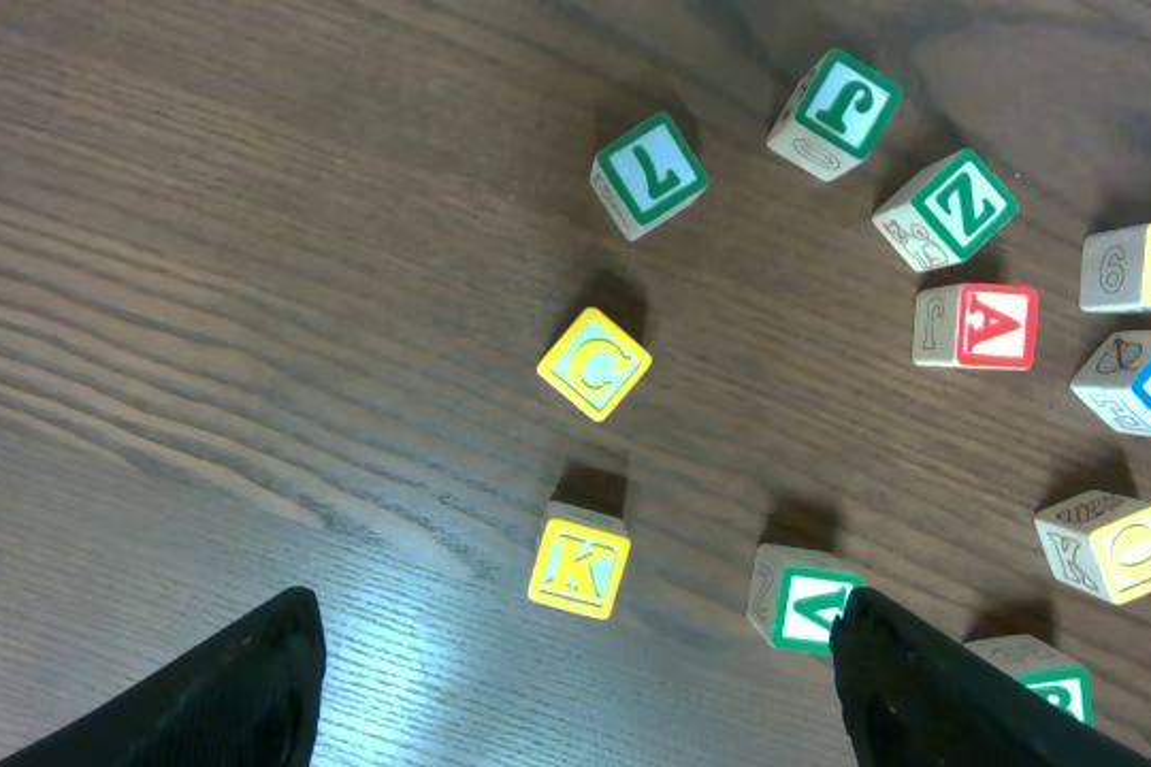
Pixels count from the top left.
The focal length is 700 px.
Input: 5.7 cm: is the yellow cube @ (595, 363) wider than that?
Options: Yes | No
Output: No
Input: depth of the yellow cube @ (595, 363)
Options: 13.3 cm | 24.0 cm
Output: 24.0 cm
